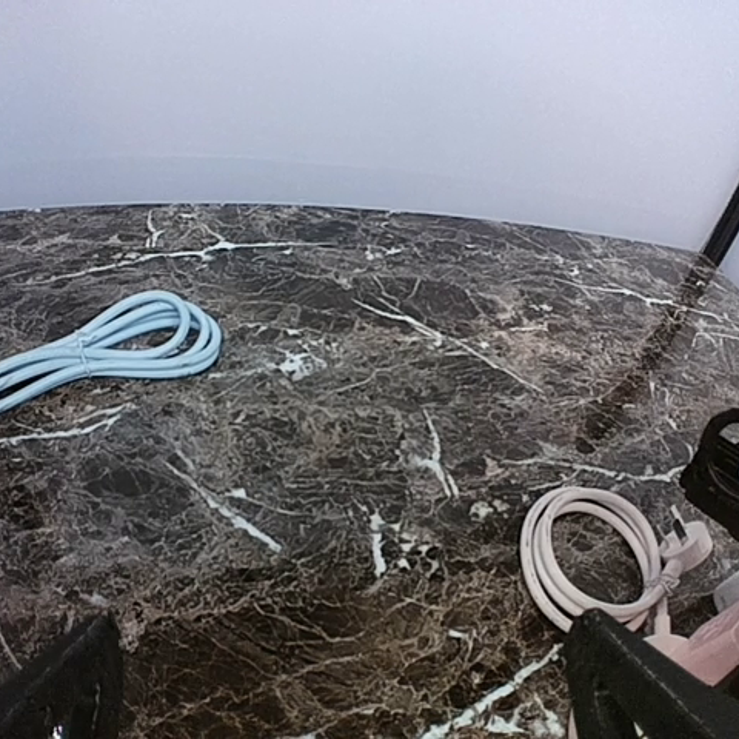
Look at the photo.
how far left or right do the fingers have to go to be in line with the plug @ x=685, y=547 Answer: 210 millimetres to the right
What's the range from the camera to the plug @ x=685, y=547? Answer: 265 millimetres
